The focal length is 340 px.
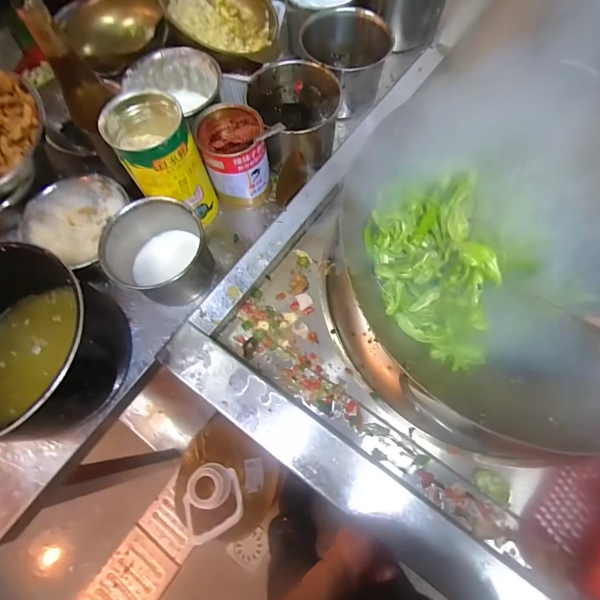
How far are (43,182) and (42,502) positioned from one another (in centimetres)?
49.1

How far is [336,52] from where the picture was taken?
24.43 inches

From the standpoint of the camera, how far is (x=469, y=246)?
42.8 cm

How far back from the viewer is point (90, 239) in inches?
20.94

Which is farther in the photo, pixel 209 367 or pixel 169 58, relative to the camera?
pixel 169 58

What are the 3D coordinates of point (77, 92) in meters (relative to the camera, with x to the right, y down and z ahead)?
(-0.262, -0.244, 0.398)

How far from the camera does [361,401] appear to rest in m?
0.508

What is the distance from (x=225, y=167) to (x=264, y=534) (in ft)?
3.684

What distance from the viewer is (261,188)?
0.554m

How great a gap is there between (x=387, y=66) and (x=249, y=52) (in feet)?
0.900

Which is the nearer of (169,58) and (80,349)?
(80,349)

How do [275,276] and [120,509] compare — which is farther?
[120,509]

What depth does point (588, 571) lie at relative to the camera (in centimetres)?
40.2

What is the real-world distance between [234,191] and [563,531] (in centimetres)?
67.2

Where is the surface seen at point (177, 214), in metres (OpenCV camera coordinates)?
(-0.191, -0.133, 0.529)

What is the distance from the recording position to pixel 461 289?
441mm

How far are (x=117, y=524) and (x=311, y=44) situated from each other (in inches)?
63.85

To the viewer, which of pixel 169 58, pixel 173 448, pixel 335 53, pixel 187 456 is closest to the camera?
pixel 169 58

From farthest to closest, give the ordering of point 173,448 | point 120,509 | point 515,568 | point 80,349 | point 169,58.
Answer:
point 120,509
point 173,448
point 169,58
point 515,568
point 80,349

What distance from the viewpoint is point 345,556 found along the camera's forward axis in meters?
0.462

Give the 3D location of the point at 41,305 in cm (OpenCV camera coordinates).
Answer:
(-39.6, 0.8, 52.0)

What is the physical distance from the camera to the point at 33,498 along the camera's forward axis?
0.449 metres

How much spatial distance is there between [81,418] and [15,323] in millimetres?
188
